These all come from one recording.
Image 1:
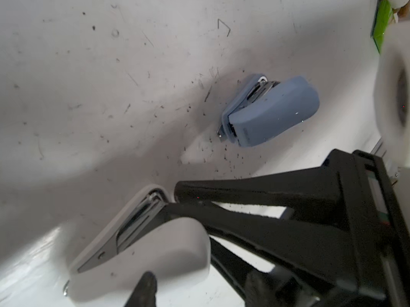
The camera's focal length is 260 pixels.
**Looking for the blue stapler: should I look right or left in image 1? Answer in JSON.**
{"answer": "right"}

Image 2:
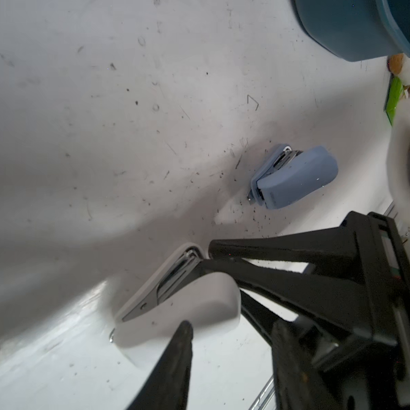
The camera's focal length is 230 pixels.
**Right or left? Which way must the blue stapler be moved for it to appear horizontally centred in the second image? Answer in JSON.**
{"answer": "left"}

